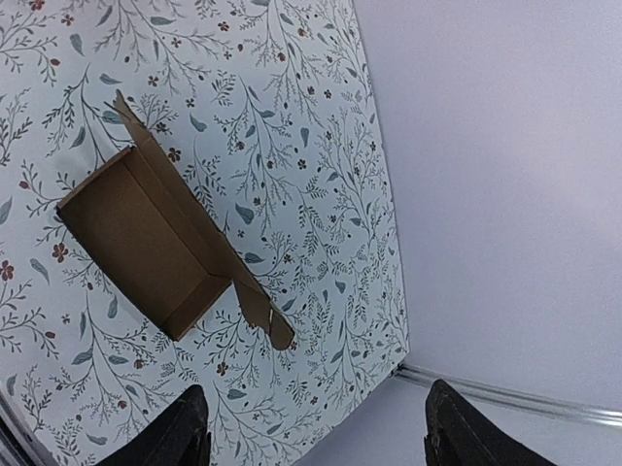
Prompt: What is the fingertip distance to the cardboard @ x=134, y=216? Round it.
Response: about 31 centimetres

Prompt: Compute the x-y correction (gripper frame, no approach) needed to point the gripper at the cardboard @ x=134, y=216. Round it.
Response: 19 centimetres left / 3 centimetres down

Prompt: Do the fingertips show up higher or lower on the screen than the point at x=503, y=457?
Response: higher

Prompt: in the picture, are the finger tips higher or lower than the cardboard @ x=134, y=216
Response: lower

